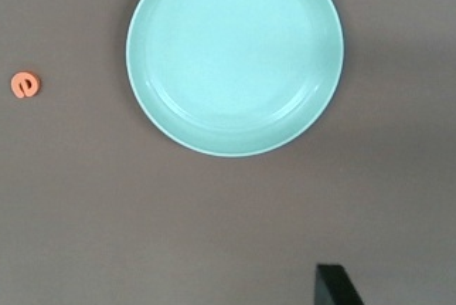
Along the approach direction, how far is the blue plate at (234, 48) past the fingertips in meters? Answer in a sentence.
Along the gripper's pointing direction, the blue plate lies ahead of the fingertips by 0.364 m.
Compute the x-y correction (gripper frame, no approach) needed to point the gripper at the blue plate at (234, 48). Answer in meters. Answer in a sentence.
To line the gripper up with the blue plate at (234, 48) in its own frame, it should move 0.052 m right and 0.044 m up.
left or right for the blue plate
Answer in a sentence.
The lateral correction needed for the blue plate is to the right.
